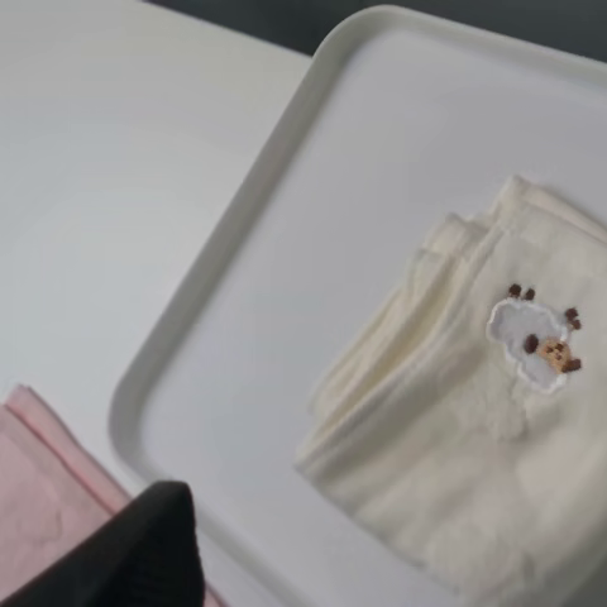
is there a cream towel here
yes

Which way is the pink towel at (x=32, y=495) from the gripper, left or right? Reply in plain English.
Looks like left.

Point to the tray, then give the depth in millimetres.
(x=381, y=114), 382 mm

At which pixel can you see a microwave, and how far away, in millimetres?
This image doesn't seem to have a microwave in it.

